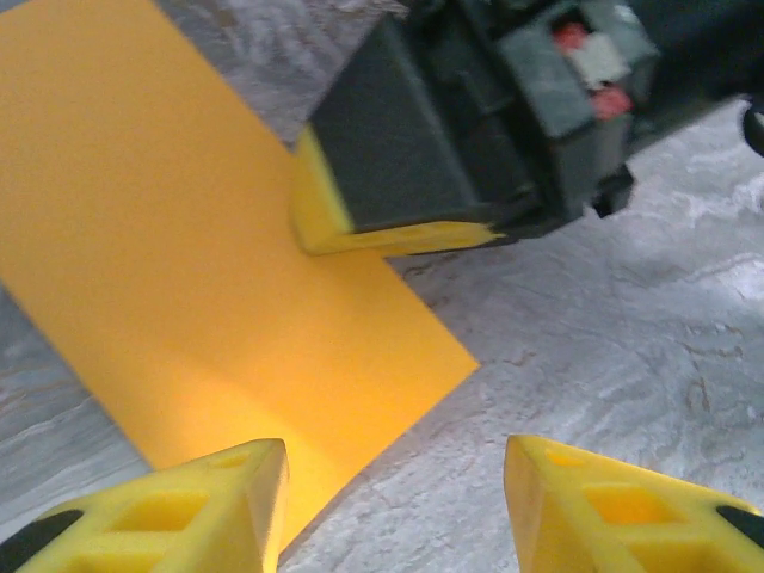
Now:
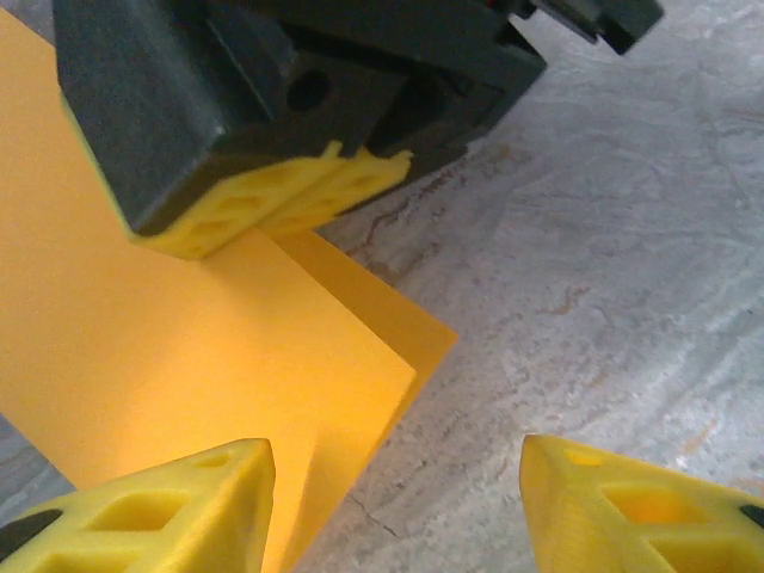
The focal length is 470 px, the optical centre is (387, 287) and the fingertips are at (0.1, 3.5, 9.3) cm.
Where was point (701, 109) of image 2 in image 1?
[609, 260]
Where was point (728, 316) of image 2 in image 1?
[610, 390]
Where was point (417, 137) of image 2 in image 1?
[519, 229]
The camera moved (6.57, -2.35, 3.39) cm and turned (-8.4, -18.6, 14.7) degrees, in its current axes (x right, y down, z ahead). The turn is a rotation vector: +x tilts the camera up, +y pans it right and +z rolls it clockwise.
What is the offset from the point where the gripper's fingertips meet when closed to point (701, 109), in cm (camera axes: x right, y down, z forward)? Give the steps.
Match in image 1: (609, 260)
Lens distortion: small
Without the rotation = (609, 260) rotated by (8.4, 18.6, -14.7) degrees = (819, 78)
Parallax in x = 819 − 701 = 118 px
Pixels from centre = 819 − 387 = 432 px
Depth = (focal length × move right − pixels from centre × move ahead) ÷ parallax = (470 × 6.57 − 432 × 3.39) ÷ 118 = (3087.9 − 1464.48) ÷ 118 = 1623.42 ÷ 118 = 13.8 cm
Right of the camera = (x − centre x) × depth ÷ focal length = (701 − 387) × 13.8 ÷ 470 = 9.2 cm
Down from the camera = (y − centre y) × depth ÷ focal length = (109 − 287) × 13.8 ÷ 470 = -5.2 cm
Offset = (right, down, depth) − fingertips = (9.2, -5.2, 13.8) − (0.1, 3.5, 9.3) = (9.1, -8.7, 4.5) cm
Between the fingers? no
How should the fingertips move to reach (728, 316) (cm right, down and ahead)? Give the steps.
Match in image 1: (610, 390)
Lens distortion: small
Without the rotation = (610, 390) rotated by (8.4, 18.6, -14.7) degrees = (850, 240)
Parallax in x = 850 − 728 = 122 px
Pixels from centre = 850 − 387 = 463 px
Depth = (focal length × move right − pixels from centre × move ahead) ÷ parallax = (470 × 6.57 − 463 × 3.39) ÷ 122 = (3087.9 − 1569.57) ÷ 122 = 1518.33 ÷ 122 = 12.4 cm
Right of the camera = (x − centre x) × depth ÷ focal length = (728 − 387) × 12.4 ÷ 470 = 9.0 cm
Down from the camera = (y − centre y) × depth ÷ focal length = (316 − 287) × 12.4 ÷ 470 = 0.8 cm
Offset = (right, down, depth) − fingertips = (9.0, 0.8, 12.4) − (0.1, 3.5, 9.3) = (8.9, -2.7, 3.1) cm
Between the fingers? no
